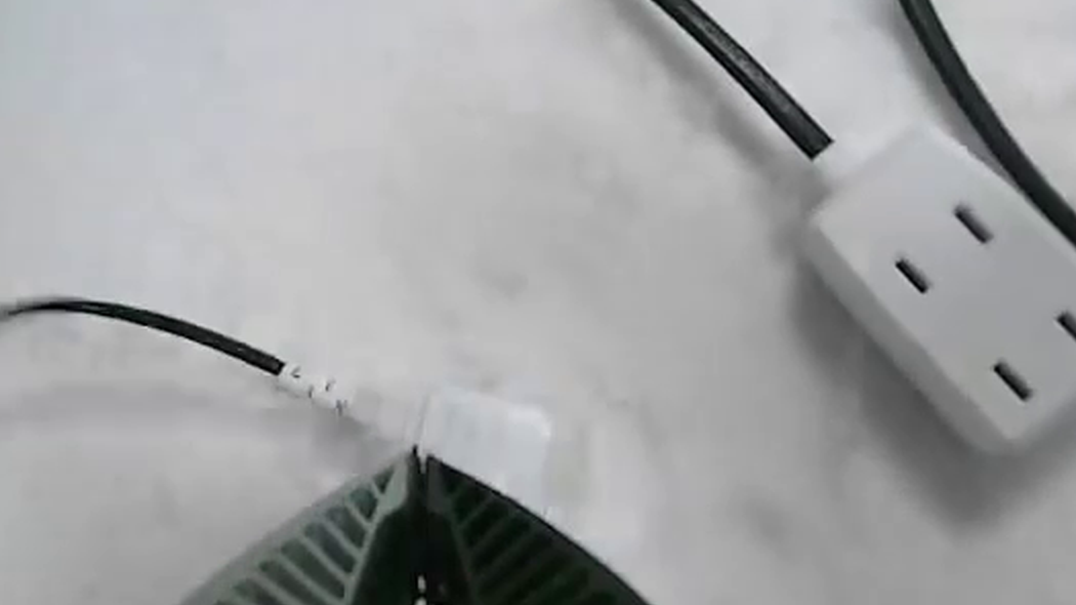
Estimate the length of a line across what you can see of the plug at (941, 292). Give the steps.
Real size ~ 3.0 cm
Edges: (884, 348), (1030, 207)
Size in the image = sqrt((1030 - 884)**2 + (348 - 207)**2) = 203 px
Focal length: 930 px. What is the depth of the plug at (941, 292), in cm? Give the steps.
Depth = focal length * real size / size in the image = 930 * 3.0 / 203 = 13.7 cm
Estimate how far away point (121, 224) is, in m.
0.190
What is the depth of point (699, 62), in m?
0.159
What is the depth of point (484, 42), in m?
0.167
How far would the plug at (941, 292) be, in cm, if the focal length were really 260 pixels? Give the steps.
Depth = focal length * real size / size in the image = 260 * 3.0 / 203 = 3.8 cm
